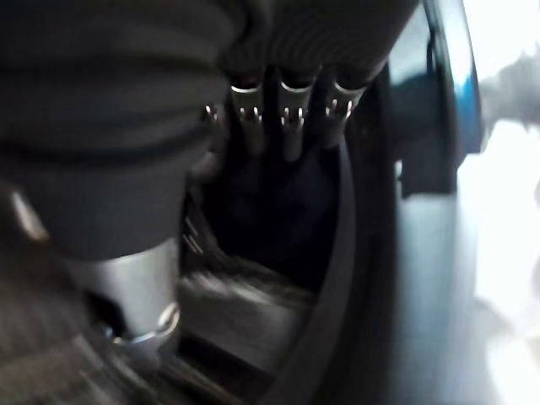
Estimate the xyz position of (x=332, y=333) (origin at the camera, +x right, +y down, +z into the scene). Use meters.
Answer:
(0.029, 0.045, 0.103)

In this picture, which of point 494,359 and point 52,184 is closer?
point 52,184

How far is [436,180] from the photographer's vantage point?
0.332 ft

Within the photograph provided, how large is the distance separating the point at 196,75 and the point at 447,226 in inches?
3.85

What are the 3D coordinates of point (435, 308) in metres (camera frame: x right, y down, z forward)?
(0.061, 0.032, 0.091)

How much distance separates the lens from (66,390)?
84 mm

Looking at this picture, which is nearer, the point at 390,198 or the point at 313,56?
the point at 313,56

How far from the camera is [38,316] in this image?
9.2 cm

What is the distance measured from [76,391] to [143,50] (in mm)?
99

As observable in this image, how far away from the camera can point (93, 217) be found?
0.061 meters

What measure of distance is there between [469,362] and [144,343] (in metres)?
0.117

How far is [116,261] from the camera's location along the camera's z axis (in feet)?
0.236

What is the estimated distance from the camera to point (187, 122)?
2.38 inches

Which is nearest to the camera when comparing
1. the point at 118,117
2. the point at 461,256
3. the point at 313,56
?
the point at 118,117

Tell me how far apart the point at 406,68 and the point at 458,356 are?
0.347 ft

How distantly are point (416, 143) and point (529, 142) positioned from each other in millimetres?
68

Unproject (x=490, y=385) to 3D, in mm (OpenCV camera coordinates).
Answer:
(91, 66, 102)

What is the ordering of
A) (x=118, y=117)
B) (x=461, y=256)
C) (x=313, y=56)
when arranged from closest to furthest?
(x=118, y=117) < (x=313, y=56) < (x=461, y=256)

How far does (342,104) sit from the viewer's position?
0.100 m

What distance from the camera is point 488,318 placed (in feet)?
0.358

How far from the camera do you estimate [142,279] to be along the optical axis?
0.077 metres

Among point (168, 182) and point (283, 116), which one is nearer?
point (168, 182)

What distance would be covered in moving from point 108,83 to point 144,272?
0.051 meters
